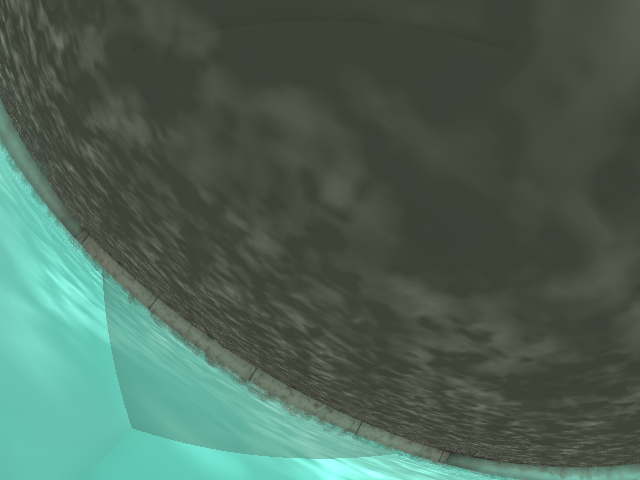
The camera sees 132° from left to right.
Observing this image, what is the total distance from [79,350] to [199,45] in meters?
0.115

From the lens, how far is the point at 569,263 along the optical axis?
0.082 meters

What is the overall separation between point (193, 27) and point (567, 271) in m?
0.185

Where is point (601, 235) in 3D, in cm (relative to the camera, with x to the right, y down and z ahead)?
(10.4, -0.2, 6.5)

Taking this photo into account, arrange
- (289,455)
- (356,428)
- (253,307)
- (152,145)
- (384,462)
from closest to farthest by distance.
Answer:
(289,455) < (152,145) < (384,462) < (253,307) < (356,428)

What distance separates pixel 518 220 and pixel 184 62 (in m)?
0.154

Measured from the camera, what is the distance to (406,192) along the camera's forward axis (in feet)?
0.336

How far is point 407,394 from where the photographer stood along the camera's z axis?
362mm

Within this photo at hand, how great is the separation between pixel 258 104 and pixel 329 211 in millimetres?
60

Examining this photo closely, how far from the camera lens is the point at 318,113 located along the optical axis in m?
0.094

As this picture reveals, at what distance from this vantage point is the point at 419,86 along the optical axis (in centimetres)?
6.9

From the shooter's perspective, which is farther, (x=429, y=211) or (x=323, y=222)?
(x=323, y=222)

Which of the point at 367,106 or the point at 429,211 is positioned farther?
the point at 429,211

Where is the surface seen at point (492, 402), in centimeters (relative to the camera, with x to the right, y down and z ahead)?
(20.2, 19.0, 24.3)

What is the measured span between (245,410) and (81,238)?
2288 millimetres

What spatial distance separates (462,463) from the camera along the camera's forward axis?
1391 millimetres

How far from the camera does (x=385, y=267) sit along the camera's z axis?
146 mm

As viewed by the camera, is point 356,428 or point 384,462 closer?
point 384,462

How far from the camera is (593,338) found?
3.87 inches

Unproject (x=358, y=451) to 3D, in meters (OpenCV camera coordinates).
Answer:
(0.037, 0.203, 0.211)

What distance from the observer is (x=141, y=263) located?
69.0 cm

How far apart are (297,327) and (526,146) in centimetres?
30.4

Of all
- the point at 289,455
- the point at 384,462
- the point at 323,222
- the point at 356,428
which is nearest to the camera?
the point at 289,455
